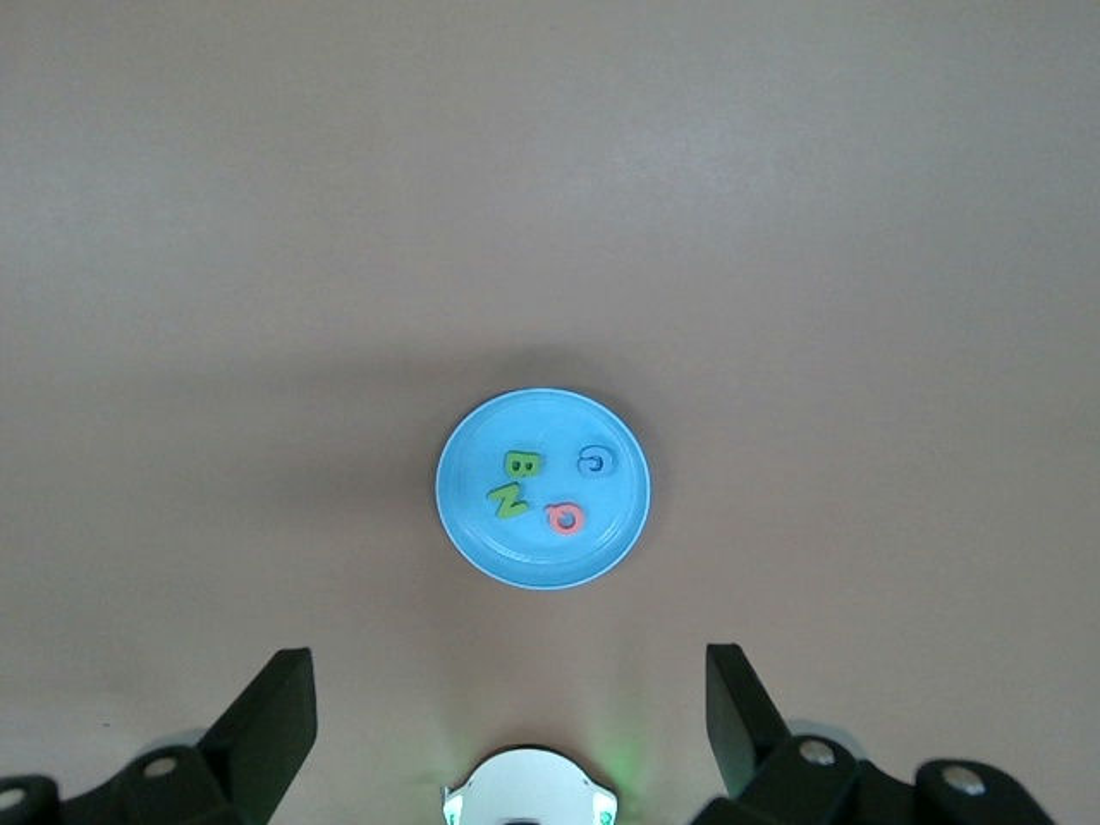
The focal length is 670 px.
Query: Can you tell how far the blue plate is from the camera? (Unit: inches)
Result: 24.8 inches
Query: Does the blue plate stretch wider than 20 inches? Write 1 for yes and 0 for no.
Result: 0
